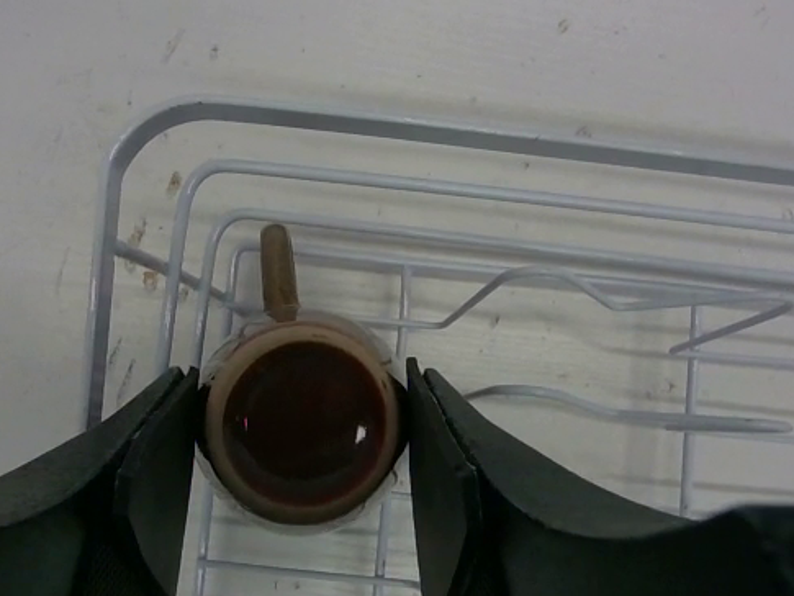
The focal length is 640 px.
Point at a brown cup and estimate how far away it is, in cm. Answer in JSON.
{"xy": [302, 410], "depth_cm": 13.7}
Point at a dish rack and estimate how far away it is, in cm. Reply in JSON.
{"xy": [637, 298], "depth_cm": 25.5}
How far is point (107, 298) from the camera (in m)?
0.134
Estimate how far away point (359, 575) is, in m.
0.242
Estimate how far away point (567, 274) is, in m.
0.258
